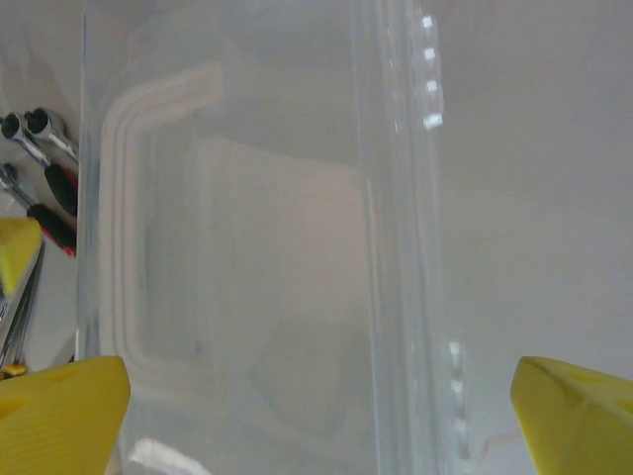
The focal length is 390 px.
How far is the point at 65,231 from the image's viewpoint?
329 millimetres

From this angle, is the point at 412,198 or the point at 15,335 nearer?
the point at 412,198

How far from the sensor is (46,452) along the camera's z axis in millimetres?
68

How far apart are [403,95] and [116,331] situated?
0.281 metres

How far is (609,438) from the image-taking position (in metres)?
0.065

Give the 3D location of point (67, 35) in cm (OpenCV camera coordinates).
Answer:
(-23.6, -19.3, 36.7)

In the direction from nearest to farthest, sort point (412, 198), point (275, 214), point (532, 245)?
point (532, 245) < point (412, 198) < point (275, 214)

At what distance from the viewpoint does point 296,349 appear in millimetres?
258

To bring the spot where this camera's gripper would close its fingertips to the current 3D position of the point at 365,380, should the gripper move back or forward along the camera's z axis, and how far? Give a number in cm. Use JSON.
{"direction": "forward", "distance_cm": 14.6}

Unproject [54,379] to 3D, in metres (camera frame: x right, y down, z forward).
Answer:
(-0.052, 0.029, 0.078)

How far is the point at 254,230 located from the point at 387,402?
14.3 centimetres

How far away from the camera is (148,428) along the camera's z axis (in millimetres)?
296

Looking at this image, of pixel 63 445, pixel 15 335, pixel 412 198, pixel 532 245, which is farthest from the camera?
pixel 15 335

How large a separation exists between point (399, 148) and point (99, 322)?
27.1 centimetres

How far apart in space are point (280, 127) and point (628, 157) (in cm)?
20.7

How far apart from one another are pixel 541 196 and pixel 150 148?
0.940 feet

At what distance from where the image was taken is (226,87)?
0.297m

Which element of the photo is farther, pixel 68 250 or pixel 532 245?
pixel 68 250

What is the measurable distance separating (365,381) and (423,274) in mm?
75

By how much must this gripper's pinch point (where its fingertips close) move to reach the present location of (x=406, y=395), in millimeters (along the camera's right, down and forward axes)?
(53, 60, 135)

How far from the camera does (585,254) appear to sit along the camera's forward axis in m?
0.204

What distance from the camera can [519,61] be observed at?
0.226m

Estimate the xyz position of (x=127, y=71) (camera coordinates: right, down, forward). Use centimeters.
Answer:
(-16.3, -14.4, 33.5)

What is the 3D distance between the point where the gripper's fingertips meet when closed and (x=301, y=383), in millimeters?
173

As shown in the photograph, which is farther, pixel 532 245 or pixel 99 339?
pixel 99 339

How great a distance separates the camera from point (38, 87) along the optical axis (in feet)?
1.231

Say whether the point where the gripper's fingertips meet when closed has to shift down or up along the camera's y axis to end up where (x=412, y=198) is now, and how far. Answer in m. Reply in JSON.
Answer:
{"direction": "up", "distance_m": 0.058}
